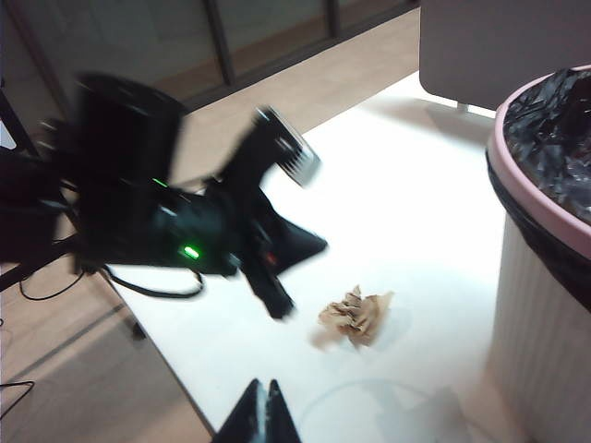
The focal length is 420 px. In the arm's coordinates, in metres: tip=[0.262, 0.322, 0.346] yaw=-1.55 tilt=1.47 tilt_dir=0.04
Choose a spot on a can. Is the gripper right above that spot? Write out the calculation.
Can: pixel (544, 276)
Where the gripper would land: below the picture
Gap right in the picture ≈ 0.136 m
Gap up in the picture ≈ 0.134 m
Picture right, in the arm's axes = (cos(yaw), sin(yaw)) = (cos(-1.55), sin(-1.55)) = (0.021, -1.000)
Picture up, in the arm's axes = (-sin(yaw), cos(yaw)) = (1.000, 0.021)
Move = gap right × picture right + gap up × picture up = 0.136 × (0.021, -1.000) + 0.134 × (1.000, 0.021) = (0.137, -0.133) m
Goal = tip + move = (0.262, 0.322) + (0.137, -0.133) = (0.399, 0.189) m
Distance to move = √(0.137² + (-0.133)²) = 0.191 m
Lined up (within 0.02 m)? 0.191 ≥ 0.02, so no
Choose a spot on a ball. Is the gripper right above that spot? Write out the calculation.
Ball: pixel (355, 317)
Where the gripper would land: below the picture
Gap right in the picture ≈ 0.013 m
Gap up in the picture ≈ 0.257 m
Picture right, in the arm's axes = (cos(yaw), sin(yaw)) = (cos(-1.55), sin(-1.55)) = (0.021, -1.000)
Picture up, in the arm's axes = (-sin(yaw), cos(yaw)) = (1.000, 0.021)
Move = gap right × picture right + gap up × picture up = 0.013 × (0.021, -1.000) + 0.257 × (1.000, 0.021) = (0.257, -0.008) m
Goal = tip + move = (0.262, 0.322) + (0.257, -0.008) = (0.519, 0.314) m
Distance to move = √(0.257² + (-0.008)²) = 0.257 m
Lined up (within 0.02 m)? 0.257 ≥ 0.02, so no
